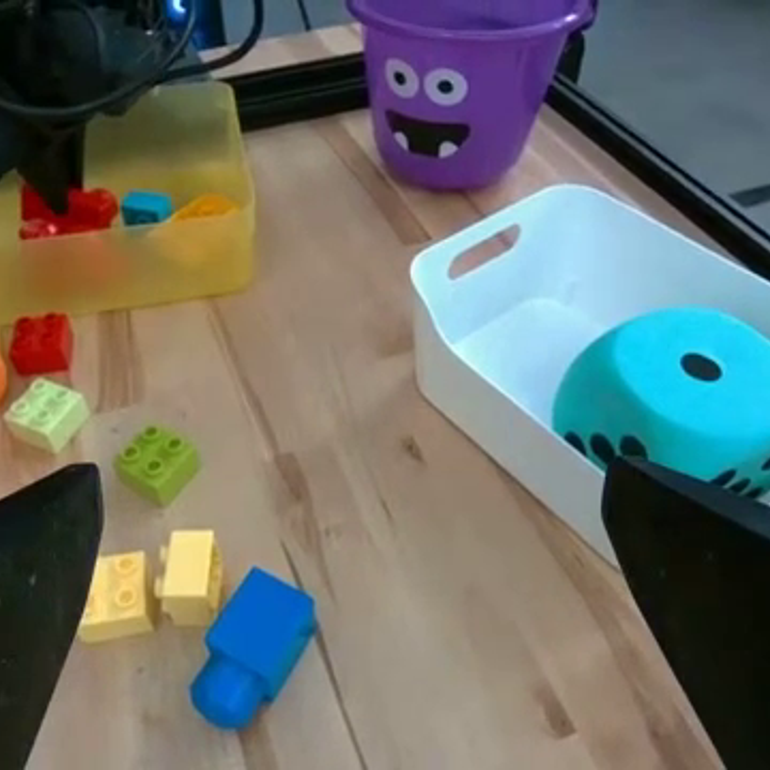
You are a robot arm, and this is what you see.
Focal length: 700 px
Input: If this image were mirrored top-to-bottom, would the blue block @ column 262, row 629 then be to the left or right of the teal die @ column 685, row 394?
Output: left
Input: Suppose someone pokes the white tray @ column 599, row 266 so it slides left in the picture; does it go away from the centre or toward the centre of the frame?
Output: toward the centre
Input: Answer true or false: the blue block @ column 262, row 629 is to the left of the teal die @ column 685, row 394.
Output: true
Input: Measuring distance in pixels from the image's bottom edge, which of the blue block @ column 262, row 629 or the teal die @ column 685, row 394 is closer?
Output: the blue block
